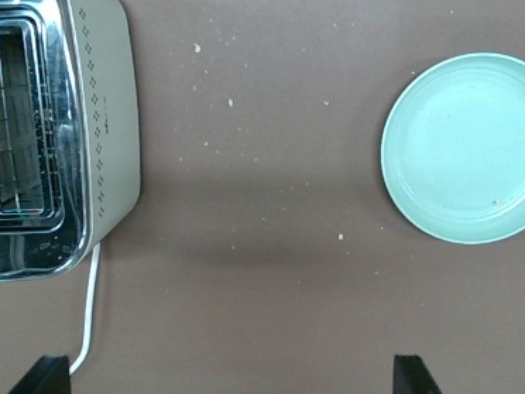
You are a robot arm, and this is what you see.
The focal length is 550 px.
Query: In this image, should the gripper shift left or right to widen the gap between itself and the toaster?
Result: Right.
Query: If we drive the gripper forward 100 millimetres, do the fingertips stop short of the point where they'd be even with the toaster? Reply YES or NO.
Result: YES.
